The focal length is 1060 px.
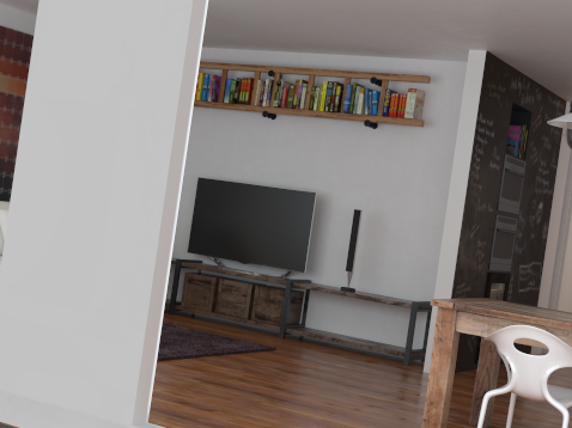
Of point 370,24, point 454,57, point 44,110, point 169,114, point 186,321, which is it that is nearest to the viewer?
point 169,114

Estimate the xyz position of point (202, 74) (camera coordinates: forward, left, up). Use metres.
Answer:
(9.80, 0.77, 1.29)

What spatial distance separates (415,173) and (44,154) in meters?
5.01

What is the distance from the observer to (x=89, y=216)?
4.26 meters

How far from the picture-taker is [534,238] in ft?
32.6

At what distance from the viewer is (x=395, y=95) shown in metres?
8.89

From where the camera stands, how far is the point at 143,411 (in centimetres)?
415

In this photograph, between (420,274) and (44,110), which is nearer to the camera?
(44,110)

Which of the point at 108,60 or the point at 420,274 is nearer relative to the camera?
the point at 108,60

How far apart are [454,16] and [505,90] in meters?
1.78

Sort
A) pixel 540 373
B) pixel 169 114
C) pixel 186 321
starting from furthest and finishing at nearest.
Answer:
pixel 186 321, pixel 540 373, pixel 169 114

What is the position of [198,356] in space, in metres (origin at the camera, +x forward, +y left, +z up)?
(7.24, 0.60, -0.98)

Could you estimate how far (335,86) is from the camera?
915 centimetres

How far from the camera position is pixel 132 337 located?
162 inches

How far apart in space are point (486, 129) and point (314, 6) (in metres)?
1.88

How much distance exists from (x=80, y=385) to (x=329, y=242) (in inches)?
206

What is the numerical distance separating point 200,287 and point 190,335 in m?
1.32

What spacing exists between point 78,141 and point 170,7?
0.67m

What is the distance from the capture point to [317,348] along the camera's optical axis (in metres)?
8.71

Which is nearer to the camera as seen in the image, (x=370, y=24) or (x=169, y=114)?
(x=169, y=114)

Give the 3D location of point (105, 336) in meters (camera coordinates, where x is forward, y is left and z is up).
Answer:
(4.18, 0.71, -0.49)

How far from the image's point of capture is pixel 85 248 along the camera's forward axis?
14.0 ft

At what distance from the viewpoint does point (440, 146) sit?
886 centimetres
